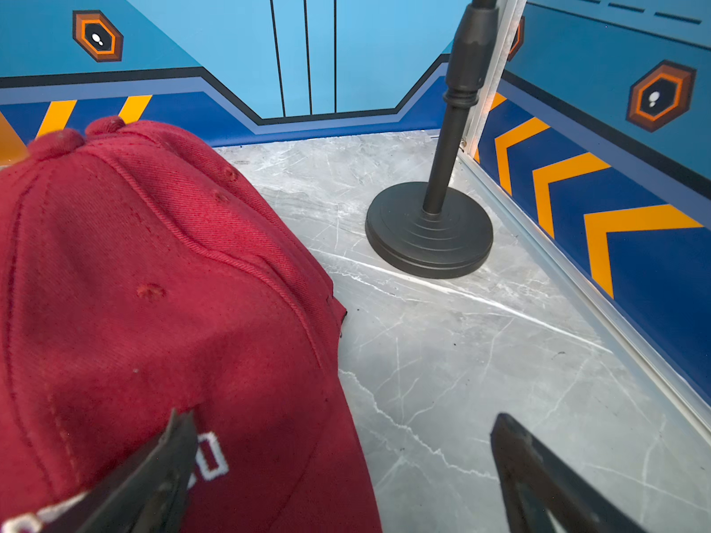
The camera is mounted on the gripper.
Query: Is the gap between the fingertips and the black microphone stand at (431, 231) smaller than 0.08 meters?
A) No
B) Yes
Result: A)
